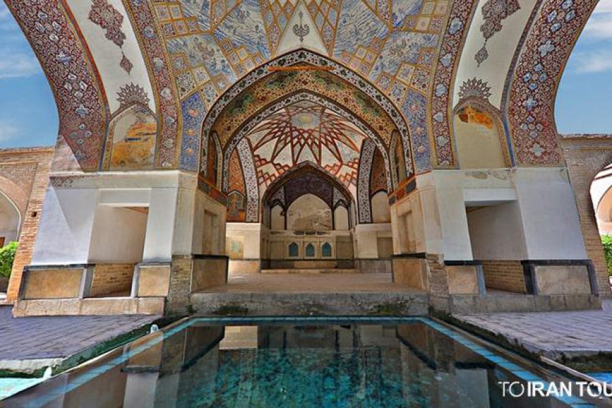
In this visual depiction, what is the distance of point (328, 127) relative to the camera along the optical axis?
1014cm

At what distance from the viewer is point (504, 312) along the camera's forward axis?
4.07 m

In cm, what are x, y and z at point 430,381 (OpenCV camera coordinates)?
(89, 126, 189)

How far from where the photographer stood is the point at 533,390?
1748mm

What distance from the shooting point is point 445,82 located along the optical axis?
4941 mm

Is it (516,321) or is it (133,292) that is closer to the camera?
(516,321)

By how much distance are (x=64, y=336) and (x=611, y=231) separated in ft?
59.6

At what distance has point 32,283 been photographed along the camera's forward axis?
4188mm

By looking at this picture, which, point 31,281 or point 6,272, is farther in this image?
point 6,272

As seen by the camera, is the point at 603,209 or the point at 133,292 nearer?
the point at 133,292

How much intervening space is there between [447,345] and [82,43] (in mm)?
6909

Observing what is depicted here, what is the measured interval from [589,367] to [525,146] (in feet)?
12.4

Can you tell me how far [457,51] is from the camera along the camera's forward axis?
4.70 metres

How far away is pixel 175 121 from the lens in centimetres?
512

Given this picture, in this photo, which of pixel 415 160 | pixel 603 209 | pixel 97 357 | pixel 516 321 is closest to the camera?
pixel 97 357

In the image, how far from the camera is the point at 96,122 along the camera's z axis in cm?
501

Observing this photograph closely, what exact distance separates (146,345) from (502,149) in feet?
20.3

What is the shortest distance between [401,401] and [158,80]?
587cm

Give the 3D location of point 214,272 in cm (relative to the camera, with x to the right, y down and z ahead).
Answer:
(-192, 143, 559)

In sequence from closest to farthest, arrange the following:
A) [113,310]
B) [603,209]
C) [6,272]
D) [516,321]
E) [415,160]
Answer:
[516,321] < [113,310] < [415,160] < [6,272] < [603,209]

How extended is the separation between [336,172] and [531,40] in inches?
312

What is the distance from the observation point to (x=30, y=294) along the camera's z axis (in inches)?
163

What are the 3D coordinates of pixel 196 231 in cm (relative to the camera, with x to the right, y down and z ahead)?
(-203, 51, 493)
